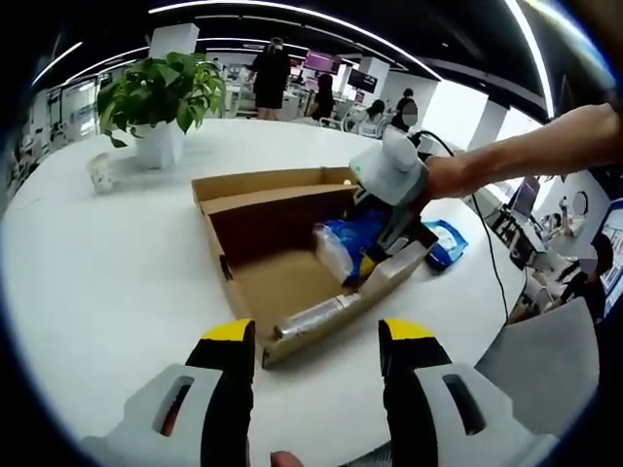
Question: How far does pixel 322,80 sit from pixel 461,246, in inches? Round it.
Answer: about 112 inches

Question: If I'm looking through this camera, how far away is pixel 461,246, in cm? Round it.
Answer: about 40 centimetres

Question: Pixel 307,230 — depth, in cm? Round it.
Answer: about 32 centimetres

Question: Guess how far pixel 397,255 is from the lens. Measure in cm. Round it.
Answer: about 27 centimetres

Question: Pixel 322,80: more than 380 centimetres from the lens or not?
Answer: nope

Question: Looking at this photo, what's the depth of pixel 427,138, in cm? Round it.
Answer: about 401 centimetres

